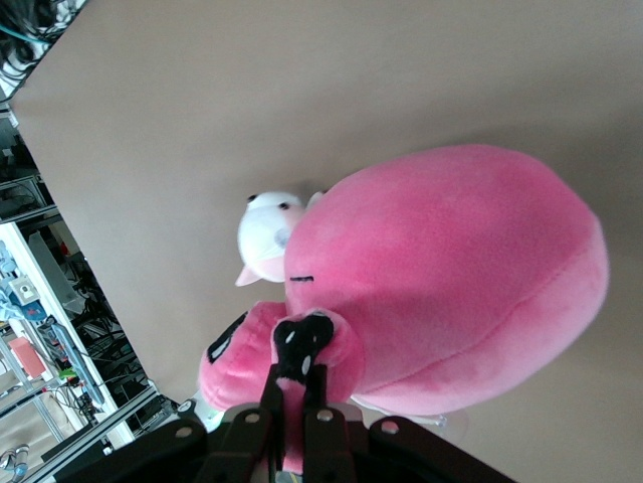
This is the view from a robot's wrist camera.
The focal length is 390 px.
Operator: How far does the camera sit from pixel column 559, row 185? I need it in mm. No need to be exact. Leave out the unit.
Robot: 230
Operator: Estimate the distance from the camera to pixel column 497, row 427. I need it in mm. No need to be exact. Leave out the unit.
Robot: 561
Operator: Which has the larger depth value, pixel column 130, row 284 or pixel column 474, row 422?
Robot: pixel column 130, row 284
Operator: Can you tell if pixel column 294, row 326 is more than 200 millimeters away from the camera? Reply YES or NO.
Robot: NO
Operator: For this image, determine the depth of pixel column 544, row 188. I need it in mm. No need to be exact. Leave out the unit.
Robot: 214
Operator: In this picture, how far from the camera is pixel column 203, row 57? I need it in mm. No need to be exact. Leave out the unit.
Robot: 618
